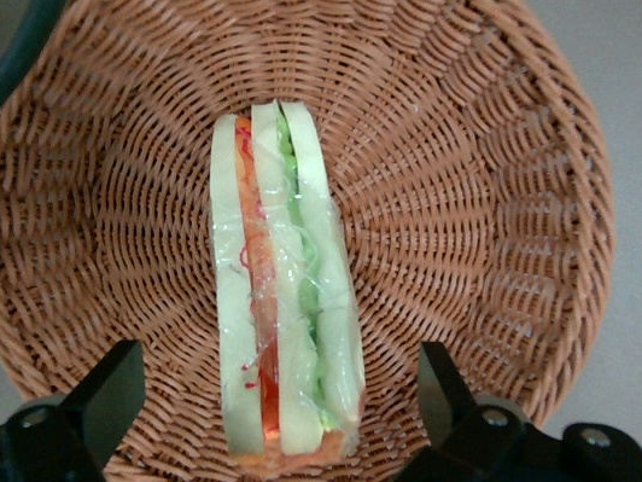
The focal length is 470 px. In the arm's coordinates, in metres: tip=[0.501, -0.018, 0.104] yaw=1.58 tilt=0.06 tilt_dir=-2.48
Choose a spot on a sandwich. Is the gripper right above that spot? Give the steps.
Sandwich: pixel (282, 289)
Going straight down, the gripper lands at: (284, 348)
Offset right in the picture ≈ -0.002 m
Offset up in the picture ≈ 0.018 m
Picture right, in the arm's axes = (cos(yaw), sin(yaw)) = (cos(1.58), sin(1.58)) = (-0.009, 1.000)
Picture up, in the arm's axes = (-sin(yaw), cos(yaw)) = (-1.000, -0.009)
Move = offset right · picture right + offset up · picture up = -0.002 · (-0.009, 1.000) + 0.018 · (-1.000, -0.009) = (-0.018, -0.002) m
New position = tip + move = (0.501, -0.018) + (-0.018, -0.002) = (0.483, -0.020) m
Distance to move = √((-0.018)² + (-0.002)²) = 0.018 m
Lined up (within 0.02 m)? 0.018 < 0.02, so yes
